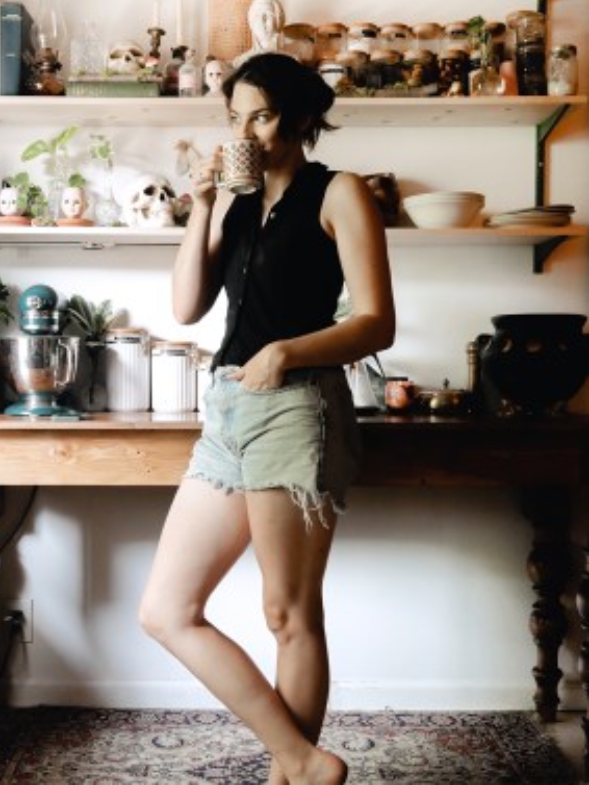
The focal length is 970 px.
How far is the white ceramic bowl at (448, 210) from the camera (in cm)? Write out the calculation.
Edge pixels: (402, 205), (484, 205)
Physical size ≈ 21.5 cm
Apparent size = 484 - 402 = 82 px
Distance from the camera = focal length · physical size / apparent size = 970 · 21.5 / 82 = 254.3 cm
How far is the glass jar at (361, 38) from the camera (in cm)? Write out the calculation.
Edge pixels: (367, 22), (367, 55)
Physical size ≈ 9.1 cm
Apparent size = 55 - 22 = 33 px
Distance from the camera = focal length · physical size / apparent size = 970 · 9.1 / 33 = 267.5 cm
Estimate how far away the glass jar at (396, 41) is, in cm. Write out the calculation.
Edge pixels: (379, 36), (413, 36)
Physical size ≈ 9.3 cm
Apparent size = 413 - 379 = 34 px
Distance from the camera = focal length · physical size / apparent size = 970 · 9.3 / 34 = 265.3 cm
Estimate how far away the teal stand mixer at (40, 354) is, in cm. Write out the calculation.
Edge pixels: (40, 294), (39, 417)
Physical size ≈ 30.9 cm
Apparent size = √((40 - 39)² + (417 - 294)²) = 123 px
Distance from the camera = focal length · physical size / apparent size = 970 · 30.9 / 123 = 243.7 cm
